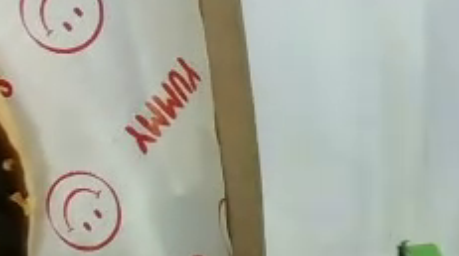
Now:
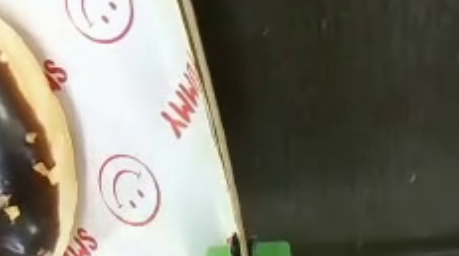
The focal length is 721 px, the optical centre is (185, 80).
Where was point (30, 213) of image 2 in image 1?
moved
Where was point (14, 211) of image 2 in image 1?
moved
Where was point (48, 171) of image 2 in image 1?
moved
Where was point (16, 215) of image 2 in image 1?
moved
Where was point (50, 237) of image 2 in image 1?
moved
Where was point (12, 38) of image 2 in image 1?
moved
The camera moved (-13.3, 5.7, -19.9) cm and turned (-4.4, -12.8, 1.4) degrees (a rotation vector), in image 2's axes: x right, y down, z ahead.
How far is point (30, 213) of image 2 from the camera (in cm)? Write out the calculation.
Same point in image 1: it moved, so can't triangulate
Estimated depth ~ 14.8 cm
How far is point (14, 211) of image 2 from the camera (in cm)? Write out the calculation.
Same point in image 1: it moved, so can't triangulate
Estimated depth ~ 14.7 cm
